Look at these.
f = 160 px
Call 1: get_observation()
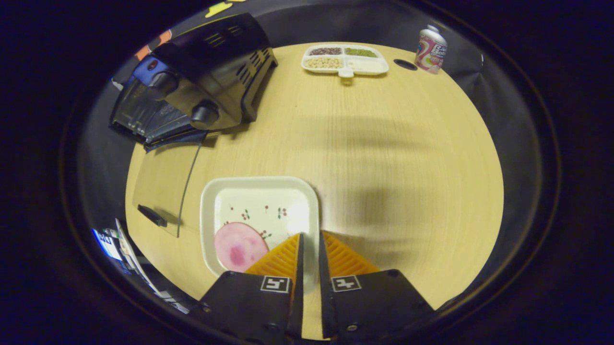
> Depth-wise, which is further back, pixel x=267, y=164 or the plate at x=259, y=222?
Pixel x=267, y=164.
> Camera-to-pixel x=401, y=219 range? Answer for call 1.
13 centimetres.
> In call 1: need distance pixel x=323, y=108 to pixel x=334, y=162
9 centimetres.
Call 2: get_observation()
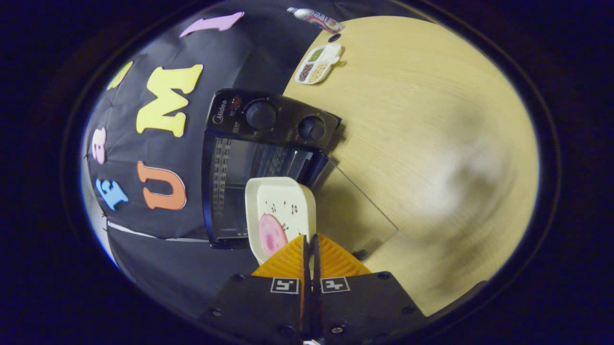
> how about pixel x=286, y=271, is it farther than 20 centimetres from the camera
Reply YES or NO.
NO.
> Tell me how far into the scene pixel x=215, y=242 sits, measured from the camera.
25 centimetres.
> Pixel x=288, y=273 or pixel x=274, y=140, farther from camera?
Pixel x=274, y=140.
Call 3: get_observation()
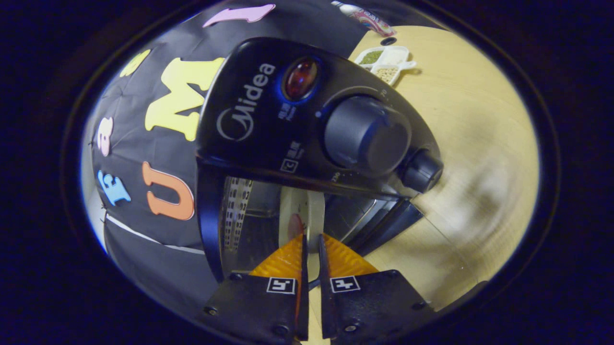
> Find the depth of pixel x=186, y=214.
55 centimetres.
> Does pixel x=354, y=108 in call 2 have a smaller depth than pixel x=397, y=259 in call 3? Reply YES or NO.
NO.
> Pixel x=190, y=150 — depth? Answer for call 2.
50 centimetres.
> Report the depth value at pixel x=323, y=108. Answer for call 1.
19 centimetres.
